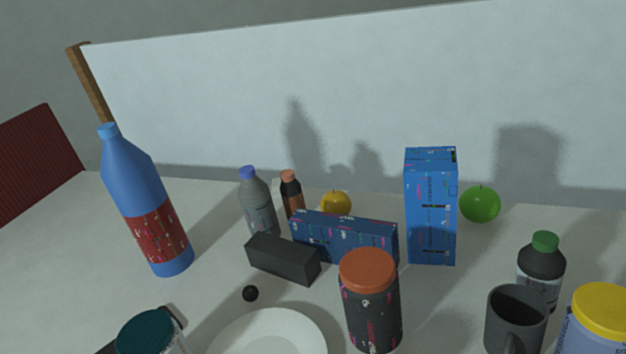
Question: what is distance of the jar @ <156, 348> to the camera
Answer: Approximately 19.7 inches.

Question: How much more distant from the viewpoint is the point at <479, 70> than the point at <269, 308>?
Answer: Approximately 9.1 inches.

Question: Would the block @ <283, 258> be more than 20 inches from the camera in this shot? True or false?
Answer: True.

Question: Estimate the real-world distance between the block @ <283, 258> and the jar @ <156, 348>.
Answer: Approximately 9.8 inches.

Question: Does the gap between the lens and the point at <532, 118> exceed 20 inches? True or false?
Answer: True.

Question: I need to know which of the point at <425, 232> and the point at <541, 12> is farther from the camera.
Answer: The point at <541, 12>.

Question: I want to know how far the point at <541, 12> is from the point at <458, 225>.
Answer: Approximately 17.2 inches.

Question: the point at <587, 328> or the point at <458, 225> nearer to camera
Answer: The point at <587, 328>.

